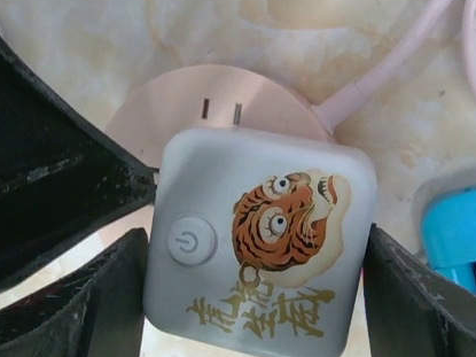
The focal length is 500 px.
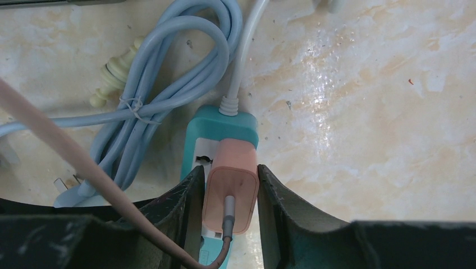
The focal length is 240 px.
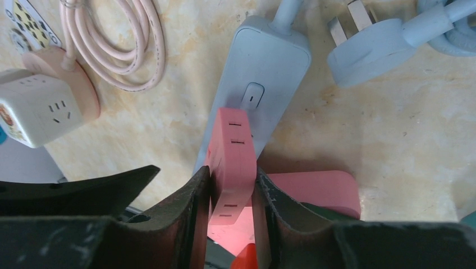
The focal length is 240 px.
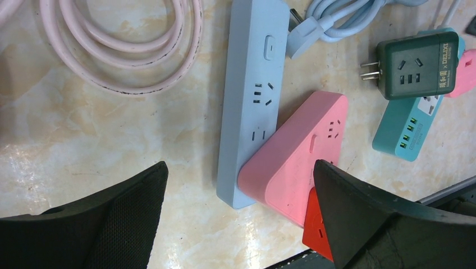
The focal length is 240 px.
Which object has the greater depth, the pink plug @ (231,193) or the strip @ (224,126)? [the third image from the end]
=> Probably the strip.
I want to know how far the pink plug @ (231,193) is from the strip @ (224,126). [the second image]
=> 47 millimeters
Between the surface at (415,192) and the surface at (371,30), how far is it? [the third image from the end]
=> About 140 millimeters, straight-line.
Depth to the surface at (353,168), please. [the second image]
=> 199 millimeters, roughly.
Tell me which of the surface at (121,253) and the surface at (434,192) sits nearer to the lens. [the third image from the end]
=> I'd say the surface at (121,253).
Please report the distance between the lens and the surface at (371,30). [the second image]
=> Looks like 163 millimeters.
